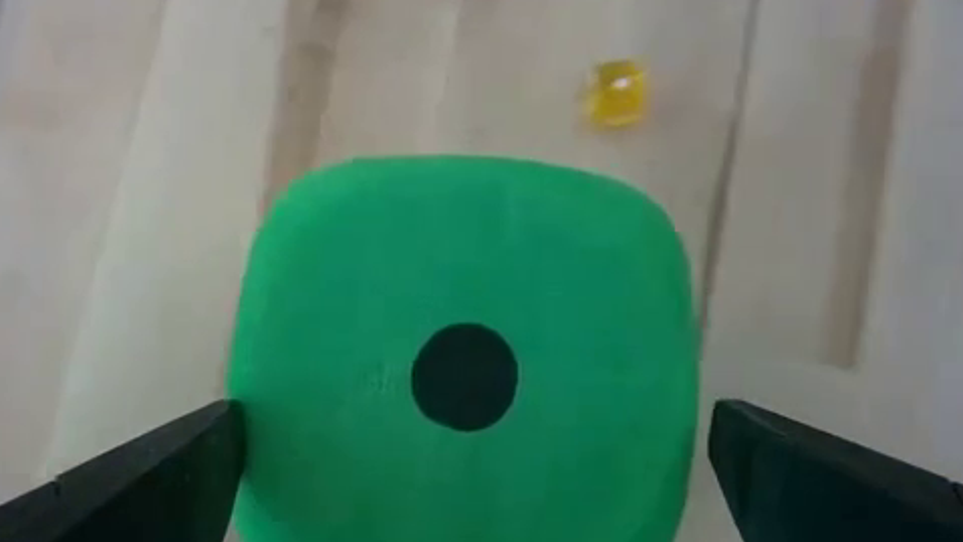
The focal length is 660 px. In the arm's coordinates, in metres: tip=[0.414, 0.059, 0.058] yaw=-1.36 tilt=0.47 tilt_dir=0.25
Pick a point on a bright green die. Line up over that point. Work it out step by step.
Bright green die: at (458, 385)
Where the gripper would land: (483, 423)
Error right in the picture ≈ -0.005 m
Error up in the picture ≈ 0.006 m
Picture right, in the arm's axes = (cos(yaw), sin(yaw)) = (cos(-1.36), sin(-1.36)) = (0.209, -0.978)
Picture up, in the arm's axes = (-sin(yaw), cos(yaw)) = (0.978, 0.209)
Move = error right × picture right + error up × picture up = -0.005 × (0.209, -0.978) + 0.006 × (0.978, 0.209) = (0.005, 0.006) m
Target = tip + move = (0.414, 0.059) + (0.005, 0.006) = (0.419, 0.065) m
Distance to move = √(0.005² + 0.006²) = 0.008 m
Already lined up (within 0.02 m)? 0.008 < 0.02, so yes
